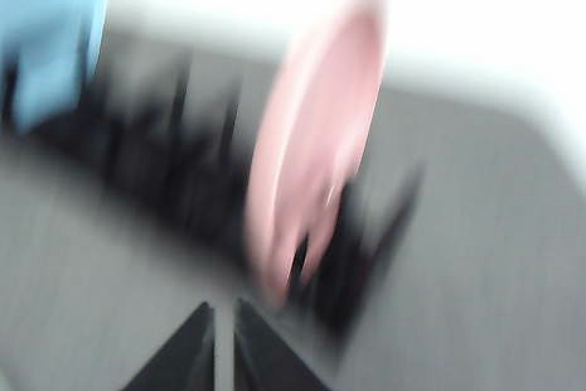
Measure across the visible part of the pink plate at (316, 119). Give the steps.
Real span ≈ 19.3 cm
Edges: (267, 295), (350, 3)
Span in pixels = √((350 − 267)² + (295 − 3)²) = 304 px
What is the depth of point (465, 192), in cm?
59.8
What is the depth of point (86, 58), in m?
0.55
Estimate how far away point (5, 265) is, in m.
0.41
